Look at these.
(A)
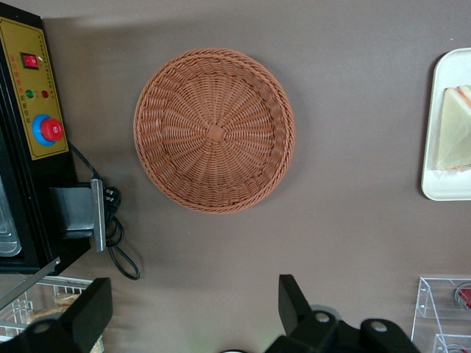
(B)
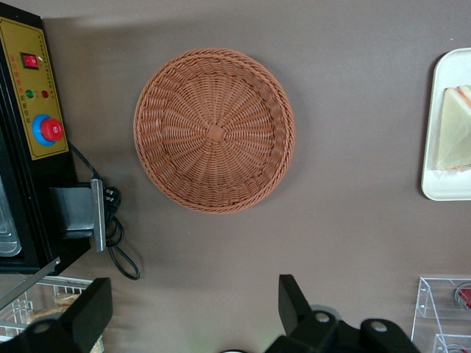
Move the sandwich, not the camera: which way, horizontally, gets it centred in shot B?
Left
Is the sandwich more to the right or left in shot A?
Right
